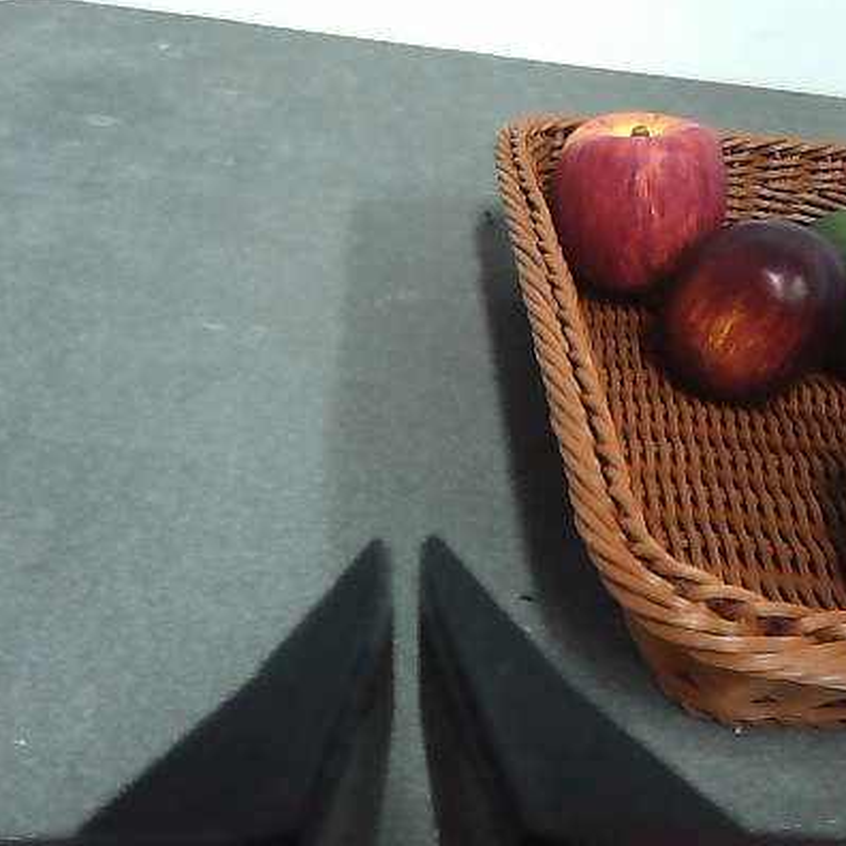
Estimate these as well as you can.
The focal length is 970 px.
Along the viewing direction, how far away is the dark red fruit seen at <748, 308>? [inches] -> Roughly 12.7 inches.
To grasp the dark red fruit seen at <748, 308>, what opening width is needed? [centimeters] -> Roughly 5.6 centimeters.
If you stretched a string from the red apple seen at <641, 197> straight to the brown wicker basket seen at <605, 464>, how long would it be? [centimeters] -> Roughly 16.0 centimeters.
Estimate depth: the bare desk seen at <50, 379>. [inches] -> Roughly 13.0 inches.
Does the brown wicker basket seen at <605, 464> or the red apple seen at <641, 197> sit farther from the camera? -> The red apple.
